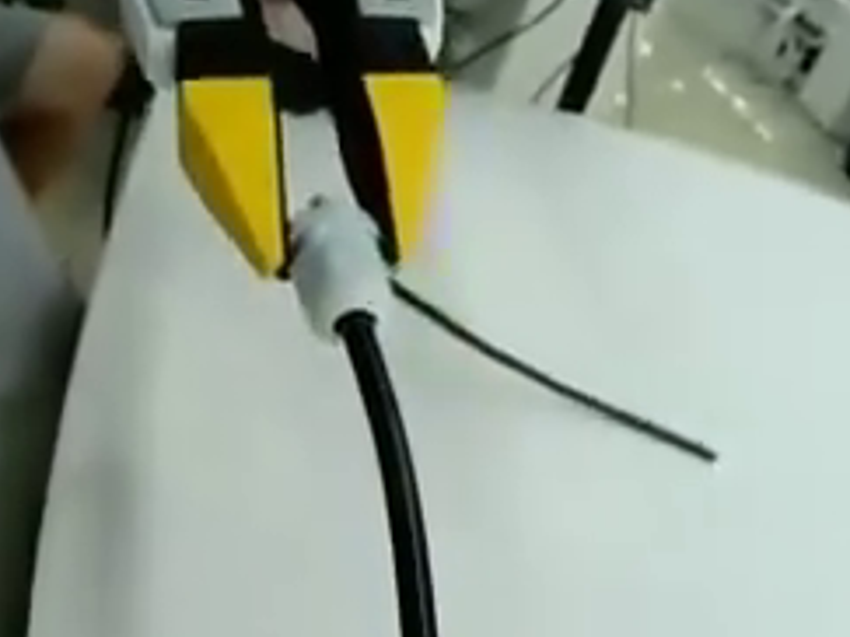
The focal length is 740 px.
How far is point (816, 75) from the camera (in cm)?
353.1
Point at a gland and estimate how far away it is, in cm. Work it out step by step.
Position in the image: (337, 257)
Opposite edges: (290, 283), (374, 249)
Apparent size = sqrt((374 - 290)**2 + (283 - 249)**2) = 91 px
Physical size ~ 1.9 cm
Depth = focal length * physical size / apparent size = 740 * 1.9 / 91 = 15.5 cm
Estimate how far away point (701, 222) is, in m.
0.592
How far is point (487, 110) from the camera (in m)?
0.614
